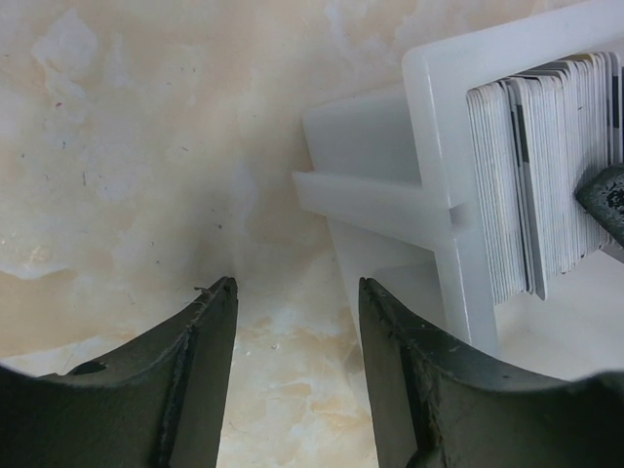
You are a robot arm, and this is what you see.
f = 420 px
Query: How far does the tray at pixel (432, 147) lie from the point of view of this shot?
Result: about 8.5 cm
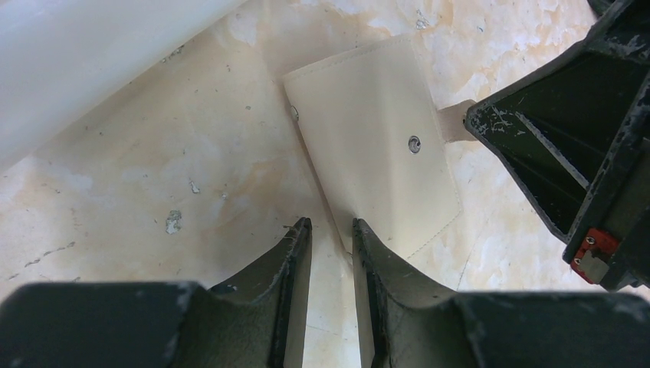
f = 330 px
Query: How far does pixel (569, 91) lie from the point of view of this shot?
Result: about 10.9 cm
